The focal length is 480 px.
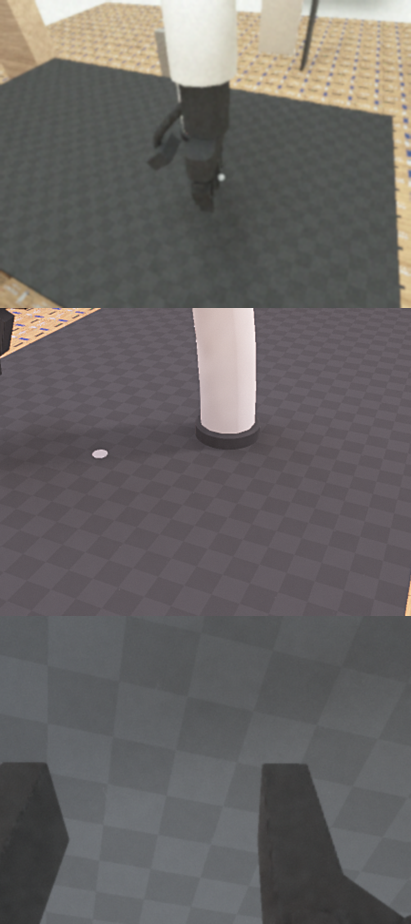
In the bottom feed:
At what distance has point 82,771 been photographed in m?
0.227

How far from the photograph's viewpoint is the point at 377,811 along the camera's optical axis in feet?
0.758

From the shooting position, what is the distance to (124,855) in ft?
0.859

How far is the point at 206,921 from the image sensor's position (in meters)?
0.295

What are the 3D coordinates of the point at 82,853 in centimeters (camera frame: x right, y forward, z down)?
(-6.5, 26.2, 4.5)

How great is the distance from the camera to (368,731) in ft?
0.665

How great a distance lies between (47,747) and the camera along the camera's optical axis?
0.219 m

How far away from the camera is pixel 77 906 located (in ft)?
0.960

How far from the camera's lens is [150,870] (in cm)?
26.8

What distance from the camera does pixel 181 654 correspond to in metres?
0.187

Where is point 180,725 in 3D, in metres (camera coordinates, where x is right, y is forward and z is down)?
(-0.011, 0.207, -0.019)
